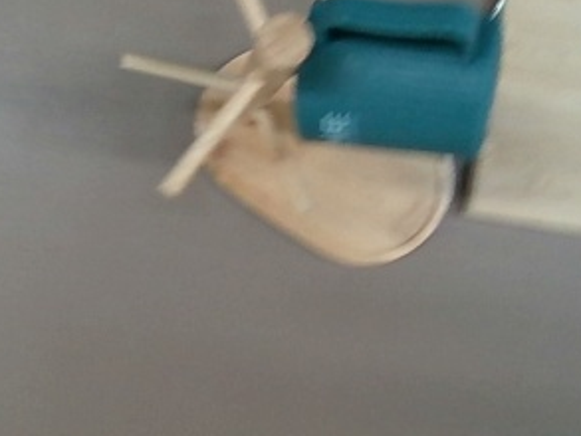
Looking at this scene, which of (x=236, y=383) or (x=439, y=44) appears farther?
(x=236, y=383)

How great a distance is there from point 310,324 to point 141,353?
144 millimetres

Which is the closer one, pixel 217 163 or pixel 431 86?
pixel 431 86

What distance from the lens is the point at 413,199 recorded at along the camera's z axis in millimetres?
646

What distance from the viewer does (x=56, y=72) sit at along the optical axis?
2.022 ft

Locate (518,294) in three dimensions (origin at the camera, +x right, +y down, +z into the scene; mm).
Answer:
(189, 65, 670)

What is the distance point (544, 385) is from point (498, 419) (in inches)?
1.89

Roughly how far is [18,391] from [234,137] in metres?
0.279

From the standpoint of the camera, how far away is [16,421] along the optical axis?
2.035 feet

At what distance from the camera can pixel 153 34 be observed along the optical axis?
625 millimetres

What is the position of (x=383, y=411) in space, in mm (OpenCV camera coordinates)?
(78, 165, 659)

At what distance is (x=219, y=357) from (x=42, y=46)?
29.5 cm

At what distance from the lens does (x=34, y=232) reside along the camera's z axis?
24.32 inches

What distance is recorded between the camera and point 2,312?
61.6 cm

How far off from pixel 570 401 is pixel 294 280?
259 mm

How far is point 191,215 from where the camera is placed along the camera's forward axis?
0.633 metres

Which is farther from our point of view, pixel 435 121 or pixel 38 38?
pixel 38 38

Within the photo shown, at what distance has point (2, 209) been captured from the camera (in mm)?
614

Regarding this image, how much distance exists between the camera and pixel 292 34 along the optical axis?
0.348m

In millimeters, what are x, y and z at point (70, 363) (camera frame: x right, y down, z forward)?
(-185, 122, 625)
